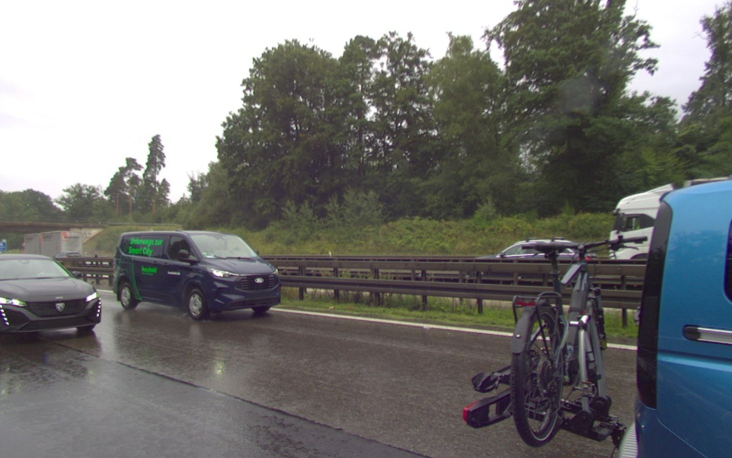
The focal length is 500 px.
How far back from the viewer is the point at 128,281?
12.0 meters

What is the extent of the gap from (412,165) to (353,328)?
152 ft

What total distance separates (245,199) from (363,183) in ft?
69.1

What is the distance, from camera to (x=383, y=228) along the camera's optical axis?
159 ft

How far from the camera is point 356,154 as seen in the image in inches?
2232

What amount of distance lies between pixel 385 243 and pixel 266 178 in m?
24.6

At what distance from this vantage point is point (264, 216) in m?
61.6

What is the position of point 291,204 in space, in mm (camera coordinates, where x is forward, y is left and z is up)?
(60377, 9163, 2925)

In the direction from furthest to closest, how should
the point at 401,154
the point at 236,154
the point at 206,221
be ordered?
1. the point at 206,221
2. the point at 236,154
3. the point at 401,154

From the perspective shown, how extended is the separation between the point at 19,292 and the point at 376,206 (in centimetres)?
3950

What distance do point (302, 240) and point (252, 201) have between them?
18.9 metres

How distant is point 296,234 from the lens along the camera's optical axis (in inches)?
2055

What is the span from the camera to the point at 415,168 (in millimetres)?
57317

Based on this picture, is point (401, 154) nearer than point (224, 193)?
Yes

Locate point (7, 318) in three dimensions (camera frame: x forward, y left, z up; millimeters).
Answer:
(7569, 5825, -1412)

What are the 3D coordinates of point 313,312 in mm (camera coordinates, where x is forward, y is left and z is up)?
(12099, 1288, -1989)

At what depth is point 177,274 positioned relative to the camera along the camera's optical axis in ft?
35.1

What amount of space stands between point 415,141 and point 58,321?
55.6 metres

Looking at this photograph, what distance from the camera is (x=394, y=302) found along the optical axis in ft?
40.4

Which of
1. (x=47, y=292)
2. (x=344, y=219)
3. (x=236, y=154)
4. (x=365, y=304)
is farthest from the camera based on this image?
(x=236, y=154)

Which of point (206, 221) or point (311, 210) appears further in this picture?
point (206, 221)

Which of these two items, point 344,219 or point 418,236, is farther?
point 344,219

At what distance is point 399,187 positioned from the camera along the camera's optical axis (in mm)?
57151
